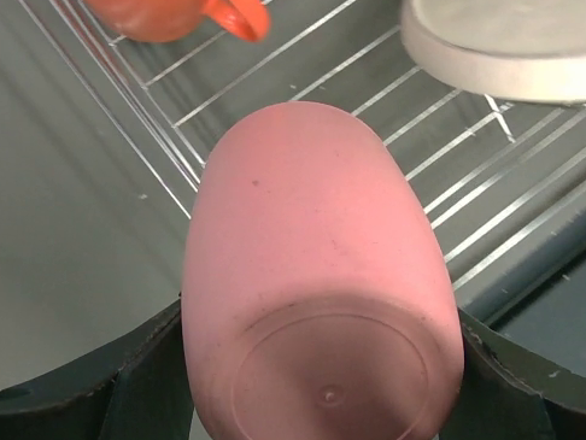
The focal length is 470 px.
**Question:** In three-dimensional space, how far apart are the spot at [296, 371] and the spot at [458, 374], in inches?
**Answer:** Approximately 1.3 in.

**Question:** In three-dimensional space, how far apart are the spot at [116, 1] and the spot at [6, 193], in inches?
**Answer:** Approximately 6.4 in.

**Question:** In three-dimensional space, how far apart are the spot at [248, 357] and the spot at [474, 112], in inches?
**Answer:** Approximately 13.1 in.

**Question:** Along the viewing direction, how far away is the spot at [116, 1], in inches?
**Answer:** Approximately 9.0 in.

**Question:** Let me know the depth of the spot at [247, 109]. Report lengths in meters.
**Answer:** Approximately 0.334 m.

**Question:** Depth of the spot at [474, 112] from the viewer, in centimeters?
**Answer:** Approximately 36.3 cm.

